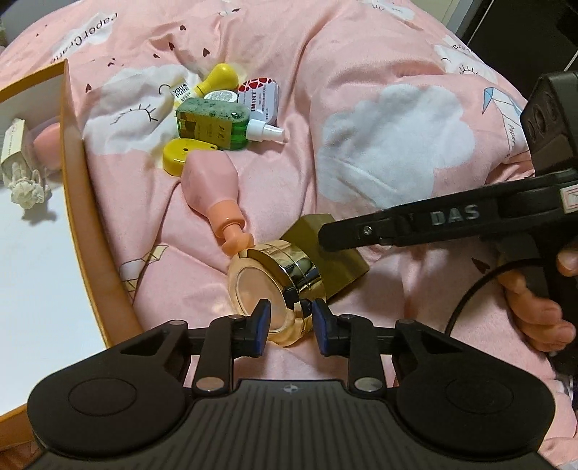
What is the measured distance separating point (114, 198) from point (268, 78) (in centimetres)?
19.7

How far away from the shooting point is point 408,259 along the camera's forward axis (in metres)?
0.188

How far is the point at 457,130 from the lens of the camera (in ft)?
0.592

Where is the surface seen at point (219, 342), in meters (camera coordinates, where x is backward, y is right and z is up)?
(-0.084, -0.023, -0.034)

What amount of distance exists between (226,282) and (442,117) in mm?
226

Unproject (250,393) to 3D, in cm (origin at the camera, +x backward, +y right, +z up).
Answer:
(-5.7, -0.9, -3.7)

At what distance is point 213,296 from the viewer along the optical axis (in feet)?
0.636

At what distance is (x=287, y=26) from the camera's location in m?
0.250

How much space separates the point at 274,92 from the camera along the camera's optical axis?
25.4 centimetres

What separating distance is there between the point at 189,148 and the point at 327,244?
0.179 m

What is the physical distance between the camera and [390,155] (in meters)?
0.203

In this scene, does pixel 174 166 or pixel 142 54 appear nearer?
pixel 174 166

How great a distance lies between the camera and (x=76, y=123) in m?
0.211

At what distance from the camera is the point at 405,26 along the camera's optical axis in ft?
0.889

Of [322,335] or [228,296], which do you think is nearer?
[322,335]

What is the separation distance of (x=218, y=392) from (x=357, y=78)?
25.9cm

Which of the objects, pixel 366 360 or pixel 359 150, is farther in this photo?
pixel 359 150

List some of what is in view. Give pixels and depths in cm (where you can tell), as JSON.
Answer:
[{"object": "mint tin", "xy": [258, 99], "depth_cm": 25.8}, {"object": "small carton", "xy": [13, 148]}, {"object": "yellow case", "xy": [182, 156], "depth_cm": 23.1}, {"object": "round gold jar", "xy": [275, 286], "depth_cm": 15.1}, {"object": "pink bottle", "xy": [213, 192], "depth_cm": 20.4}, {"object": "yellow-capped tube", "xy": [217, 78], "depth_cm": 26.4}]
